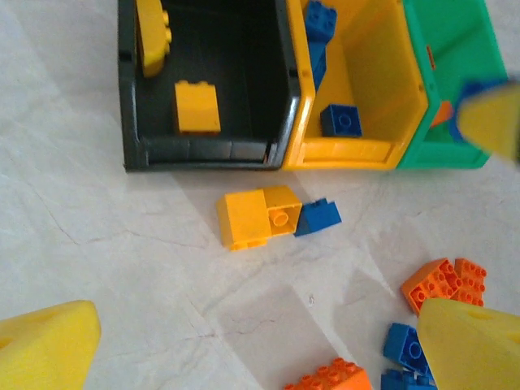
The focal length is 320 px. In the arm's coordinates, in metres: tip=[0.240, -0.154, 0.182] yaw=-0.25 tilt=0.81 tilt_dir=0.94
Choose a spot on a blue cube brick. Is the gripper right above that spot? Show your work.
Blue cube brick: at (340, 119)
Spot straight below the gripper: (177, 300)
Gap right in the image: about 0.136 m
Gap up in the image: about 0.161 m
Image right, in the arm's axes = (cos(yaw), sin(yaw)) = (cos(-0.25), sin(-0.25)) = (0.969, -0.247)
Image up, in the arm's axes = (-sin(yaw), cos(yaw)) = (0.247, 0.969)
Move = gap right * image right + gap up * image up = 0.136 * (0.969, -0.247) + 0.161 * (0.247, 0.969) = (0.172, 0.122) m
Goal = tip + move = (0.240, -0.154) + (0.172, 0.122) = (0.412, -0.032) m
Distance to move = sqrt(0.172^2 + 0.122^2) = 0.211 m
Lined up (within 0.02 m)? 0.211 >= 0.02, so no
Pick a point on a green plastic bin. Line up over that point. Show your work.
Green plastic bin: at (456, 28)
Spot straight below the gripper: (177, 300)
Gap right in the image: about 0.278 m
Gap up in the image: about 0.285 m
Image right, in the arm's axes = (cos(yaw), sin(yaw)) = (cos(-0.25), sin(-0.25)) = (0.969, -0.247)
Image up, in the arm's axes = (-sin(yaw), cos(yaw)) = (0.247, 0.969)
Move = gap right * image right + gap up * image up = 0.278 * (0.969, -0.247) + 0.285 * (0.247, 0.969) = (0.340, 0.207) m
Goal = tip + move = (0.240, -0.154) + (0.340, 0.207) = (0.580, 0.053) m
Distance to move = sqrt(0.340^2 + 0.207^2) = 0.398 m
Lined up before moving (within 0.02 m)? 0.398 >= 0.02, so no
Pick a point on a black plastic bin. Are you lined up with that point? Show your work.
Black plastic bin: at (231, 45)
Spot straight below the gripper: (177, 300)
Gap right in the image: about 0.036 m
Gap up in the image: about 0.234 m
Image right, in the arm's axes = (cos(yaw), sin(yaw)) = (cos(-0.25), sin(-0.25)) = (0.969, -0.247)
Image up, in the arm's axes = (-sin(yaw), cos(yaw)) = (0.247, 0.969)
Move = gap right * image right + gap up * image up = 0.036 * (0.969, -0.247) + 0.234 * (0.247, 0.969) = (0.093, 0.218) m
Goal = tip + move = (0.240, -0.154) + (0.093, 0.218) = (0.333, 0.064) m
Distance to move = sqrt(0.093^2 + 0.218^2) = 0.237 m
Lined up (within 0.02 m)? 0.237 >= 0.02, so no
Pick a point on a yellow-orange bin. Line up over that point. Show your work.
Yellow-orange bin: at (372, 75)
Spot straight below the gripper: (177, 300)
Gap right in the image: about 0.171 m
Gap up in the image: about 0.211 m
Image right, in the arm's axes = (cos(yaw), sin(yaw)) = (cos(-0.25), sin(-0.25)) = (0.969, -0.247)
Image up, in the arm's axes = (-sin(yaw), cos(yaw)) = (0.247, 0.969)
Move = gap right * image right + gap up * image up = 0.171 * (0.969, -0.247) + 0.211 * (0.247, 0.969) = (0.218, 0.162) m
Goal = tip + move = (0.240, -0.154) + (0.218, 0.162) = (0.458, 0.008) m
Distance to move = sqrt(0.218^2 + 0.162^2) = 0.272 m
Lined up before moving (within 0.02 m)? 0.272 >= 0.02, so no
